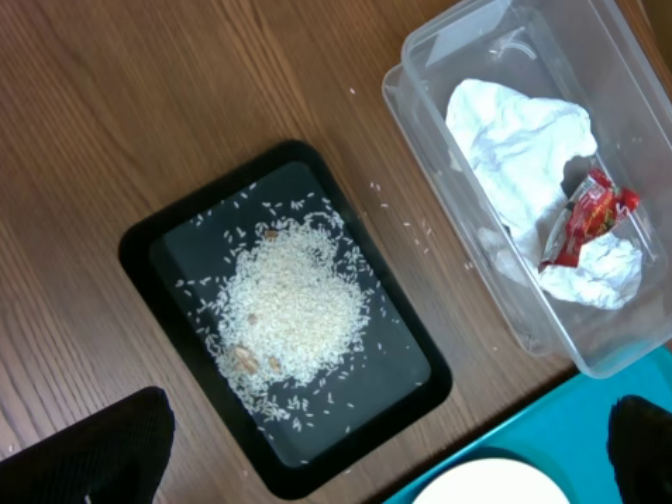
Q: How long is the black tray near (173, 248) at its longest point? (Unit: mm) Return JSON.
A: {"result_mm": 290}
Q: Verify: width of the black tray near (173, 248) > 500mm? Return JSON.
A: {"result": false}
